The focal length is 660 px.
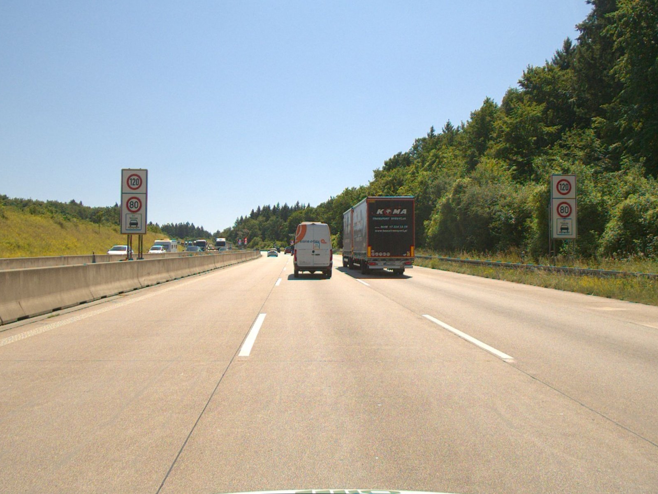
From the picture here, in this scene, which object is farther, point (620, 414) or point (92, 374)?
point (92, 374)

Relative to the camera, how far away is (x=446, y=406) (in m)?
6.55

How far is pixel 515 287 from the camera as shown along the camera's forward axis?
25890 mm

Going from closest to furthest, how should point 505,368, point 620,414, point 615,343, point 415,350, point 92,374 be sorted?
point 620,414
point 92,374
point 505,368
point 415,350
point 615,343

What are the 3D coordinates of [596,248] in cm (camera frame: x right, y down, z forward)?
(1269, 4, 3192)

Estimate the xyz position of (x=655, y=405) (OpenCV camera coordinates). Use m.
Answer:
(3.25, 1.51, 6.71)

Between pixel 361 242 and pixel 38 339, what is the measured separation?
92.6 ft

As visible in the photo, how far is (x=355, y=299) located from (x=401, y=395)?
12997mm

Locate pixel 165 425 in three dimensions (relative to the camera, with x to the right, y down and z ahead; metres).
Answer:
(-1.42, 1.47, 5.71)

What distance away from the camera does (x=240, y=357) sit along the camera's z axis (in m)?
9.36

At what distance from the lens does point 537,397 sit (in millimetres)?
6988

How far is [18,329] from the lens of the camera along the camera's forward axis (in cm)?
1242

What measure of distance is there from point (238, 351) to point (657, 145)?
52.0m

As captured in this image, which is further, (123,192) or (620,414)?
(123,192)

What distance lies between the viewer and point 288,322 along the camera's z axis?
45.5 feet

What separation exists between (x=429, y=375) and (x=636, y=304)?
12583 mm

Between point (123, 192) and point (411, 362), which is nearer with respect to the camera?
point (411, 362)

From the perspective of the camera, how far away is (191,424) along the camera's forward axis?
5.84m

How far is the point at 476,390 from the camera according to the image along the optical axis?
7.34m

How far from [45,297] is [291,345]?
7865 mm

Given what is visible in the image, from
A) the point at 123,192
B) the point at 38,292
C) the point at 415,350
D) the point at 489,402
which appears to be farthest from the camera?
the point at 123,192

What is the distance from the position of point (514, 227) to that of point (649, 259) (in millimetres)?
18270

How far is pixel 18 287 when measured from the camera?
14010 millimetres
